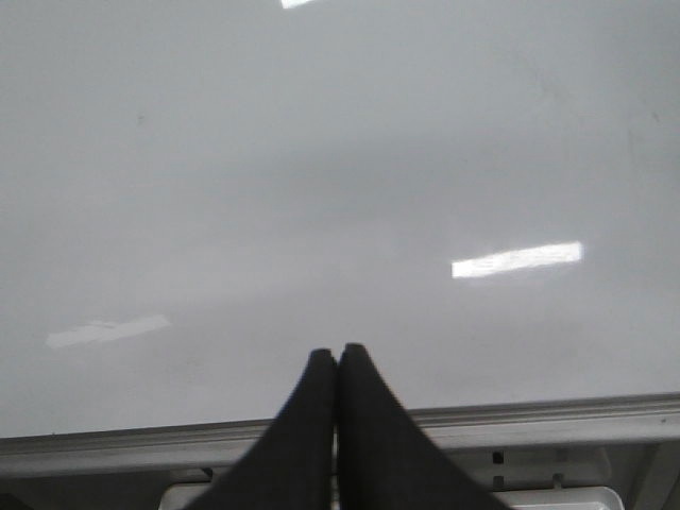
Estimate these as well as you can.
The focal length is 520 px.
Question: Not the pixel distance, the real one: how far is the point at (370, 392) from the point at (292, 210) in mm? Answer in a sentence.
Answer: The estimated distance from the point at (292, 210) to the point at (370, 392) is 153mm.

Question: Would you say the point at (31, 43) lies more than 100mm from where the camera is?
Answer: Yes

Question: How far back from the lens is the point at (349, 177) in mm? Answer in a sentence.
Answer: The camera is separated from the point at (349, 177) by 232mm.

Question: Let me know the depth of the point at (370, 392). Give it in mm. Answer in a sentence.
Answer: The camera's distance to the point at (370, 392) comes out to 92mm.

Question: how far away is the point at (436, 142) from the camera in this shot
Give it in mm. Answer in a sentence.
Answer: The picture puts the point at (436, 142) at a depth of 225mm.

Question: Quick one: depth of the point at (299, 99) in mm? Answer in a sentence.
Answer: In camera coordinates, the point at (299, 99) has a depth of 233mm.

Question: How far away from the viewer does the point at (292, 210) sit in mm? Answer in a sentence.
Answer: From where the picture was taken, the point at (292, 210) is about 237mm away.

Question: Where along the depth axis is the point at (315, 77), counting from the camera in mm? Answer in a sentence.
Answer: From the viewpoint of this photo, the point at (315, 77) is 232mm away.

